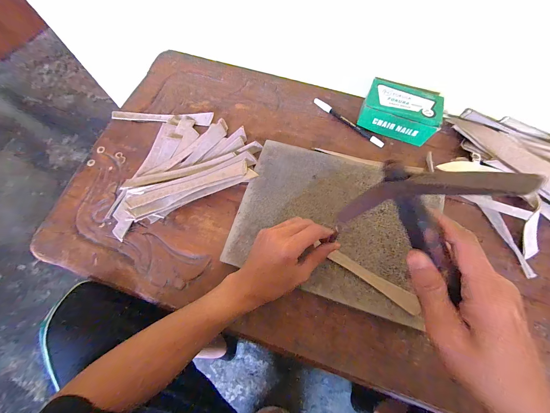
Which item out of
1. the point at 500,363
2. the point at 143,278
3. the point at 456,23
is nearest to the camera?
the point at 500,363

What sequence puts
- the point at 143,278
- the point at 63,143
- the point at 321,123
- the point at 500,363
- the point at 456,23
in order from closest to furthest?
1. the point at 500,363
2. the point at 143,278
3. the point at 321,123
4. the point at 456,23
5. the point at 63,143

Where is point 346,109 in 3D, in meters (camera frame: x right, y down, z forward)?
(0.134, -0.182, 0.451)

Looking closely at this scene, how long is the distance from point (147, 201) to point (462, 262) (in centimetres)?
36.6

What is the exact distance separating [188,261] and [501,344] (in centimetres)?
34.1

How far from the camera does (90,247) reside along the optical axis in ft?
1.19

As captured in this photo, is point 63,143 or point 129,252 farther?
point 63,143

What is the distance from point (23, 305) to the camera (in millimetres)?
714

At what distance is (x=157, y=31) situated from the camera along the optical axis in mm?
816

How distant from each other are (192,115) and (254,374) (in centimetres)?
66.2

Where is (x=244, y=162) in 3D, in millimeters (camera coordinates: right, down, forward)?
(-50, -70, 388)

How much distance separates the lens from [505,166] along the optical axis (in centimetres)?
37.1

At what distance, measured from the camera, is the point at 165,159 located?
1.325 ft

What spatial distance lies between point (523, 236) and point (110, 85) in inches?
42.69

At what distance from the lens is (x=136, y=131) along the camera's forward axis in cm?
42.4

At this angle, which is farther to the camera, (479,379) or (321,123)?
(321,123)

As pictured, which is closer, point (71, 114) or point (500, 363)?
point (500, 363)

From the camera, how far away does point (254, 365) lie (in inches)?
25.87

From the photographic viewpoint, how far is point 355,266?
13.19 inches

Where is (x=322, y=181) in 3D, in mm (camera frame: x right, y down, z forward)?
(76, -40, 384)

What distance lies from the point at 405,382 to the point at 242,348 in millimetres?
485

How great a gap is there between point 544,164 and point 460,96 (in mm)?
483

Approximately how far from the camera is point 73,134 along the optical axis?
918mm
